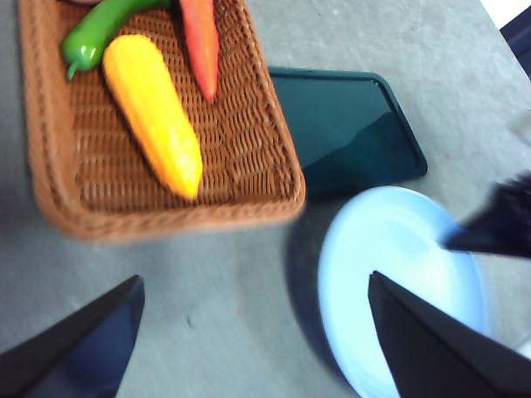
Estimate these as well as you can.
Question: How close are the fingertips to the brown wicker basket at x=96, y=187, distance-wise? Reply in plain English.
Answer: From the fingertips, the distance to the brown wicker basket comes to 21.4 cm.

Question: need the TCP aimed at the green pepper, camera frame up or down? Reply in plain English.
Answer: In the camera picture, the vertical way to aim at the green pepper is up.

Question: Give the along-axis distance from the fingertip plane to the green pepper. Reply in plain English.
Answer: The approach depth from the fingertips to the green pepper is about 22.2 cm.

Question: how do i move the hand so it points straight at the corn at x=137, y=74, left/right and up/down
Reply in plain English.
Answer: Centering the claw on the corn means moving it 9.3 cm to the left and 4.6 cm up.

